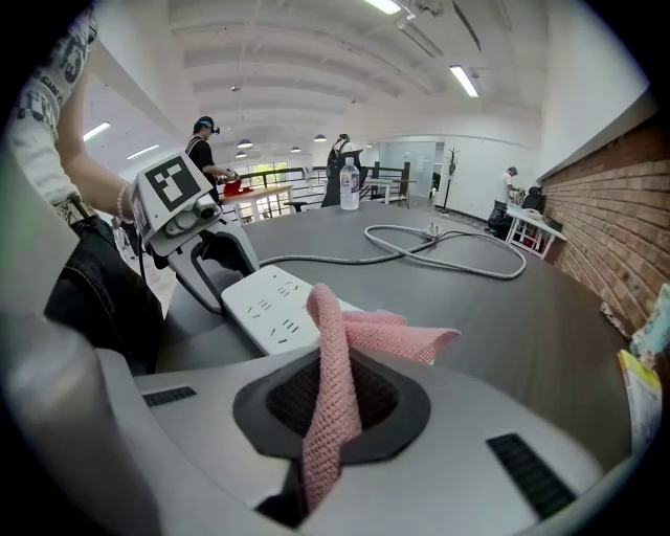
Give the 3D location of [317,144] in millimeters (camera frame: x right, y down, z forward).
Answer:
(-690, -4214, 4712)

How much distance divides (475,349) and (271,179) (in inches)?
150.54

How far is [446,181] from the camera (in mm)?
3862

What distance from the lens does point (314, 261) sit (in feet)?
0.943

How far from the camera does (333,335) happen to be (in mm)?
93

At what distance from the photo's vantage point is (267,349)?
116mm

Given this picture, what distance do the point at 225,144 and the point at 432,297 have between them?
651.3 cm

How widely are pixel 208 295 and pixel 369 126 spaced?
6.849 metres

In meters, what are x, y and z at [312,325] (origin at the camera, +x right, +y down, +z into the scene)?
(-0.022, 0.053, 0.136)

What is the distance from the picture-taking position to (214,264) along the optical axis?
0.944ft

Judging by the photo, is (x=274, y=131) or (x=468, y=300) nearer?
(x=468, y=300)

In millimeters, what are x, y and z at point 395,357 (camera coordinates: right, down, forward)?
(35, 55, 84)

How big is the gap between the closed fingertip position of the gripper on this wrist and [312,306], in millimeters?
29

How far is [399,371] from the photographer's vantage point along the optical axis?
0.066m

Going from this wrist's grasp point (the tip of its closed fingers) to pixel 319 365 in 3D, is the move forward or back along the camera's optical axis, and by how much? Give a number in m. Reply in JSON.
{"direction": "back", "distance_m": 0.025}

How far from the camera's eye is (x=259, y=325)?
135 mm

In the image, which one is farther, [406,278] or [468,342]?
[406,278]

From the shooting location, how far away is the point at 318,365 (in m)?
0.081

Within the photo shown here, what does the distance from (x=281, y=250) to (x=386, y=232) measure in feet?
0.878

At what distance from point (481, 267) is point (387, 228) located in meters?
0.253

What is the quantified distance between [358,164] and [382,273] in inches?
52.38

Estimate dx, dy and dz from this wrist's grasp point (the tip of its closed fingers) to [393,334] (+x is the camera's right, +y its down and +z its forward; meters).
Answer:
(0.050, 0.000, 0.006)

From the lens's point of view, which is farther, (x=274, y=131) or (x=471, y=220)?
(x=274, y=131)

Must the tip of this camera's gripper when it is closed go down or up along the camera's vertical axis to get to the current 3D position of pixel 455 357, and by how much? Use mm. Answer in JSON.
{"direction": "down", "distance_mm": 40}

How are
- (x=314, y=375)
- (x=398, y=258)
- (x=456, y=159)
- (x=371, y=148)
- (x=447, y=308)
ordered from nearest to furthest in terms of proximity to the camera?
(x=314, y=375) → (x=447, y=308) → (x=398, y=258) → (x=456, y=159) → (x=371, y=148)

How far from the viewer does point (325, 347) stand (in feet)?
0.288

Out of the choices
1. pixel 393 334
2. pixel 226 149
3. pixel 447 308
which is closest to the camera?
pixel 393 334
